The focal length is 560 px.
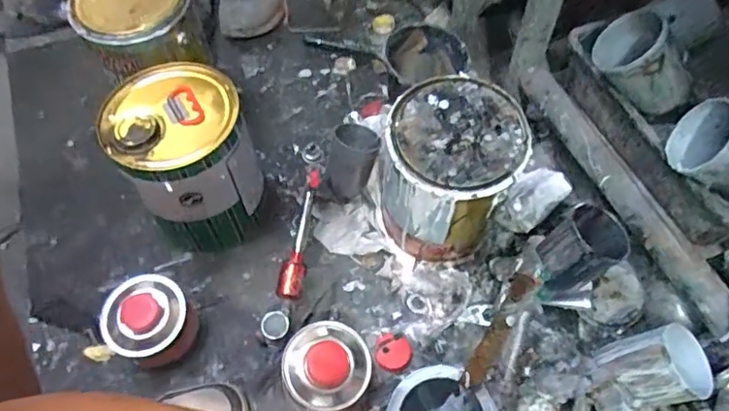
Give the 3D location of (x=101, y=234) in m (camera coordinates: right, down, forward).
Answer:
(-0.403, 0.044, 0.859)

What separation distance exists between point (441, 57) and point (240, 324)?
508mm

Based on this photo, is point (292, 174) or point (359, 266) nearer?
point (359, 266)

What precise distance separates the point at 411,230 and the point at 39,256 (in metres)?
0.546

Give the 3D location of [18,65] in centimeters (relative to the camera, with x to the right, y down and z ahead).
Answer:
(-64.0, -26.0, 104.0)

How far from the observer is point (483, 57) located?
997mm

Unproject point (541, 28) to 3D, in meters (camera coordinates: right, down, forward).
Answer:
(0.238, -0.238, 0.754)

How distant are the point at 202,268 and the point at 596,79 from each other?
577mm

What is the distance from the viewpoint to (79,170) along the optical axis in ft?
2.950

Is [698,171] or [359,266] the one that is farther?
[359,266]

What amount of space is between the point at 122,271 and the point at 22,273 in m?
0.144

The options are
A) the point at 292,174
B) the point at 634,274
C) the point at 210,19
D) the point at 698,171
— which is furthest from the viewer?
the point at 210,19

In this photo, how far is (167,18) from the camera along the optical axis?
2.457 ft

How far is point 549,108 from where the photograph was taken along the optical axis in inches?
30.91

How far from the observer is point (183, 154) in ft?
2.108

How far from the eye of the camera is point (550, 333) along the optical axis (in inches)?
29.35

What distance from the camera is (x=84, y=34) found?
75.5 centimetres

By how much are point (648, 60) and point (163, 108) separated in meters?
0.554

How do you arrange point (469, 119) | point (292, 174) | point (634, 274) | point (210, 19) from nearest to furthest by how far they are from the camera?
point (469, 119), point (634, 274), point (292, 174), point (210, 19)

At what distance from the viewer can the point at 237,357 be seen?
28.27 inches

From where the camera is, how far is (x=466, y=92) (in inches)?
26.22

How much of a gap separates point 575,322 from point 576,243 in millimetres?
149
